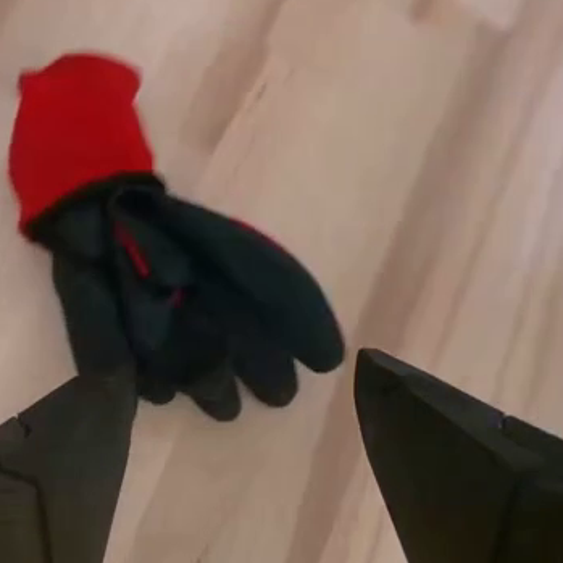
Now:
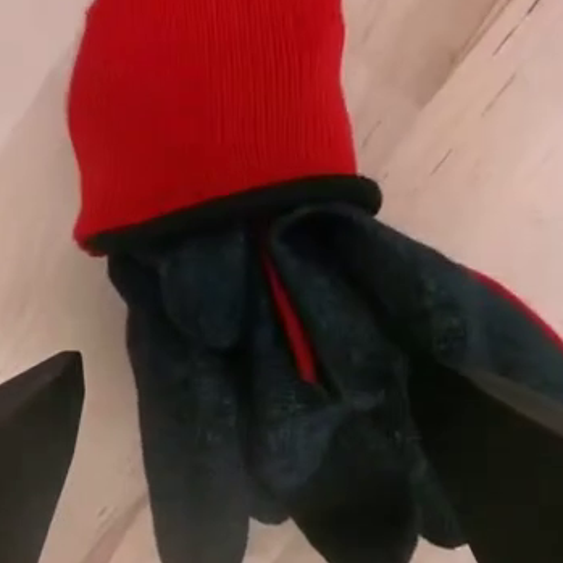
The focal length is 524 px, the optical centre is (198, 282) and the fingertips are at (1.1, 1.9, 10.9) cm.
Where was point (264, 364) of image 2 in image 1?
[123, 274]
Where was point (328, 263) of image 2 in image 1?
[148, 219]
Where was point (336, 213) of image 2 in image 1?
[141, 190]
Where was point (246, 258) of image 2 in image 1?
[100, 216]
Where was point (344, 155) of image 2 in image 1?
[141, 159]
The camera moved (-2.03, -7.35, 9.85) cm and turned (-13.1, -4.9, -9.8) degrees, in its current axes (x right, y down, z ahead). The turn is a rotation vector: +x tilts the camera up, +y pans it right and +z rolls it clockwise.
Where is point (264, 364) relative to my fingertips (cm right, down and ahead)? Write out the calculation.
Match in image 1: (123, 274)
Lens distortion: small
With the camera's turn undone = (123, 274) rotated by (13.1, 4.9, 9.8) degrees = (180, 143)
Shift in y = 143 − 364 = -221 px
Pixels from centre = 143 − 282 = -139 px
Depth = (focal length × move down − pixels from centre × move ahead) / shift = (524 × (-7.35) − (-139) × 9.85) / (-221) = (-3851.4 − (-1369.15)) / (-221) = -2482.25 / (-221) = 11.2 cm
Right of the camera = (x − centre x) × depth / focal length = (264 − 198) × 11.2 / 524 = 1.4 cm
Down from the camera = (y − centre y) × depth / focal length = (364 − 282) × 11.2 / 524 = 1.8 cm
From the fingertips = (right, down, depth) − fingertips = (1.4, 1.8, 11.2) − (1.1, 1.9, 10.9) = (0.3, -0.1, 0.3) cm
Is that point where the fingertips would close? yes
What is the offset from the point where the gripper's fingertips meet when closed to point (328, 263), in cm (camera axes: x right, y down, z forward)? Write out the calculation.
Match in image 1: (148, 219)
Lens distortion: small
With the camera's turn undone = (148, 219) rotated by (13.1, 4.9, 9.8) degrees = (214, 88)
Shift in y = 88 − 263 = -175 px
Pixels from centre = 88 − 282 = -194 px
Depth = (focal length × move down − pixels from centre × move ahead) / shift = (524 × (-7.35) − (-194) × 9.85) / (-175) = (-3851.4 − (-1910.9)) / (-175) = -1940.5 / (-175) = 11.1 cm
Right of the camera = (x − centre x) × depth / focal length = (328 − 198) × 11.1 / 524 = 2.8 cm
Down from the camera = (y − centre y) × depth / focal length = (263 − 282) × 11.1 / 524 = -0.4 cm
From the fingertips = (right, down, depth) − fingertips = (2.8, -0.4, 11.1) − (1.1, 1.9, 10.9) = (1.7, -2.3, 0.2) cm
Is that point where the fingertips would close? no
